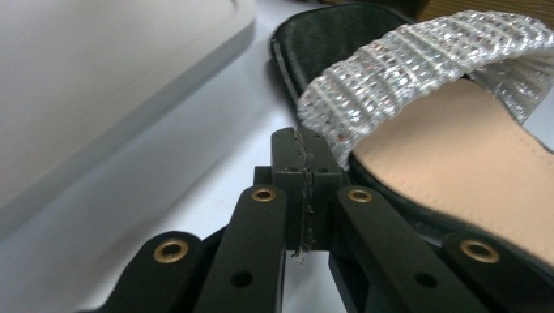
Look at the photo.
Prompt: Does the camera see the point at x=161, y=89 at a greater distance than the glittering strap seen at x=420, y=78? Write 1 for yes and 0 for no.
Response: 1

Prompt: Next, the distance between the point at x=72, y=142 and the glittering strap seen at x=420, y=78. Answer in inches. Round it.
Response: 5 in.

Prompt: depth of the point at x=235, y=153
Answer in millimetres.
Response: 117 mm.

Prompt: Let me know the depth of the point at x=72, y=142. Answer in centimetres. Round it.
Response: 10 cm.

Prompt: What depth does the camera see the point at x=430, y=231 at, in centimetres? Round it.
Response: 10 cm.

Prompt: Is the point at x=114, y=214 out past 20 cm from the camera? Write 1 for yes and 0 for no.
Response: 0

